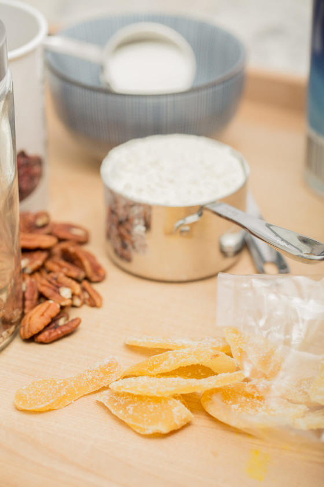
Estimate depth: the candied ginger slice near [173, 384]. Use centimetres. Roughly is fine.
47
i need the depth for the pile of pecan
Use centimetres. Roughly is fine.
56
Which is farther away in this picture, the ceramic bowl rim or the pecan half near [57, 329]?
ceramic bowl rim
Please report the distance between the lens and the spot at pixel [224, 113]. Use centimetres. Roughly is fine.
67
Find the depth of the blue container. Use centimetres. Roughly is fine.
64
